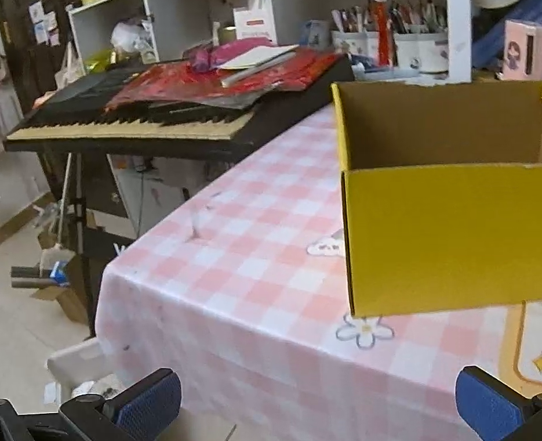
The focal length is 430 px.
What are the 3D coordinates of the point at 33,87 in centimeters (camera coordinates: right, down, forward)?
(-130.2, -74.2, 203.1)

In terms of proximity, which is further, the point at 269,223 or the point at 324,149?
the point at 324,149

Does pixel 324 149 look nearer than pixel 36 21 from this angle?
Yes

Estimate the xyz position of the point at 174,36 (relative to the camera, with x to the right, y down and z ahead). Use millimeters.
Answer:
(-282, -522, 1133)

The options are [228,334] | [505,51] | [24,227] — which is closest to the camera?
[228,334]

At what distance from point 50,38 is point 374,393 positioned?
2.101m

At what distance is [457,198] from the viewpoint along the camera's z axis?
0.240m

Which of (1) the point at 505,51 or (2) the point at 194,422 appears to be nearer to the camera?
(1) the point at 505,51

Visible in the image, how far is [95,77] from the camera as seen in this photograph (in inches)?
46.18

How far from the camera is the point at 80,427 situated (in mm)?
77

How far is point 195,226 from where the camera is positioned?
0.448m

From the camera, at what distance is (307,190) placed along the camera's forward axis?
47.4 centimetres

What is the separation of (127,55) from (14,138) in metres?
0.436

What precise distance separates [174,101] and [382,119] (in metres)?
0.413

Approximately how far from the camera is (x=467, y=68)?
2.133ft

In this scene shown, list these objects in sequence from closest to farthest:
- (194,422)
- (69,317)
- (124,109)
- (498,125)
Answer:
(498,125) → (124,109) → (194,422) → (69,317)

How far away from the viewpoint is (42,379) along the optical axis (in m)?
1.275

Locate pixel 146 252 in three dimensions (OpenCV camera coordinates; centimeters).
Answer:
(-12.6, 3.0, 42.3)

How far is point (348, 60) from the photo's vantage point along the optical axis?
2.645 feet

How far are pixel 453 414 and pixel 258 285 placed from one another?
0.182 meters

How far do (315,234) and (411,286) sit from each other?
0.135m

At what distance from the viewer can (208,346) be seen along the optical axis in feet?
1.181

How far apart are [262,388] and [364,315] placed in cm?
11.7
